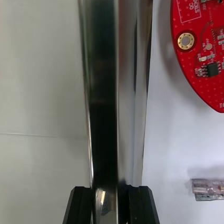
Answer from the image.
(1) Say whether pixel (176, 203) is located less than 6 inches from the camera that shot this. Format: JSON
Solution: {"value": false}
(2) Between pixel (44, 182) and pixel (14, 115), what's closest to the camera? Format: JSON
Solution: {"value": "pixel (14, 115)"}
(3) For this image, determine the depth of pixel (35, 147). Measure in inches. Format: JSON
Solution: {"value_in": 8.7}
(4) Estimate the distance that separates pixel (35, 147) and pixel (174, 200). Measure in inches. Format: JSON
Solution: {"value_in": 6.2}
